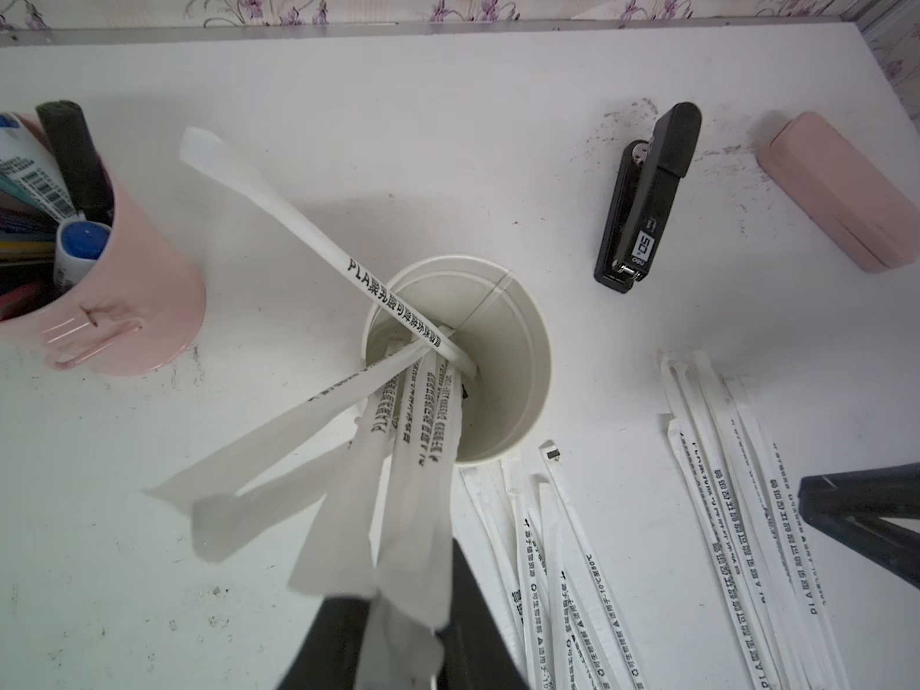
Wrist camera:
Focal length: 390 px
* **nearest to tool tip (the black stapler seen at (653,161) vs the pen cup seen at (447,285)):** The pen cup
* **lateral move to align with the pink cup seen at (121,324):** Left by 15 cm
* **depth of the pink cup seen at (121,324):** 20 cm
